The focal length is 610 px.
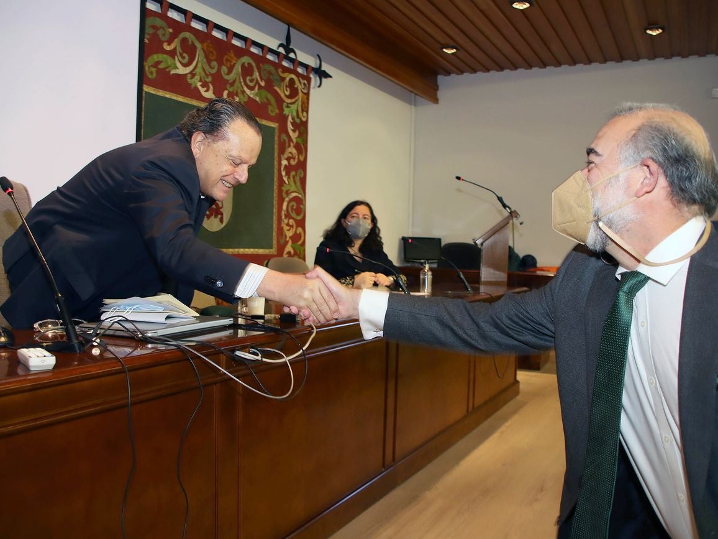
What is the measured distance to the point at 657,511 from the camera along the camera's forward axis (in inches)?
52.1

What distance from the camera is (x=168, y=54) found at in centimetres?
413

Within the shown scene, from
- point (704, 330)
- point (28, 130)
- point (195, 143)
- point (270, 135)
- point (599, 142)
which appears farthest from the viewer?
point (270, 135)

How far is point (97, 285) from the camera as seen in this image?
1.93m

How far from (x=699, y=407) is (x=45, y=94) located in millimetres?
3628

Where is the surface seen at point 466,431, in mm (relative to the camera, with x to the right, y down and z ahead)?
(642, 966, 3629)

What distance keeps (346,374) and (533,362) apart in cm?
383

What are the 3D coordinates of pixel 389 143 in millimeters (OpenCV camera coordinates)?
(363, -1507, 7331)

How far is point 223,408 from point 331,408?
58 centimetres

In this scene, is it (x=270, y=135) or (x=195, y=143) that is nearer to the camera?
(x=195, y=143)

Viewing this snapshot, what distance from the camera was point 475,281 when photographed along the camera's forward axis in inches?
210

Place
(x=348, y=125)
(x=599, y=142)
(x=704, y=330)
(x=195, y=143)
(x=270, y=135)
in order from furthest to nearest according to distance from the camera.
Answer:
(x=348, y=125)
(x=270, y=135)
(x=195, y=143)
(x=599, y=142)
(x=704, y=330)

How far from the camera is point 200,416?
160cm

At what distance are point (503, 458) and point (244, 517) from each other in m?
1.92

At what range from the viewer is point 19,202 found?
100 inches

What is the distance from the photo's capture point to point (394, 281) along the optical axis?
12.6 ft

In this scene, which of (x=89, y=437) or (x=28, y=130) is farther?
(x=28, y=130)

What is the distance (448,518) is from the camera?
2553 millimetres

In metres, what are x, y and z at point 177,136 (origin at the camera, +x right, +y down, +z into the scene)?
(-0.61, -0.45, 2.07)

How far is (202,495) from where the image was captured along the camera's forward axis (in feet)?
5.27

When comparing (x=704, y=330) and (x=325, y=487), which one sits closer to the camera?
(x=704, y=330)

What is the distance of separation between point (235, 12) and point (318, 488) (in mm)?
3914

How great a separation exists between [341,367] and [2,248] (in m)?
1.29
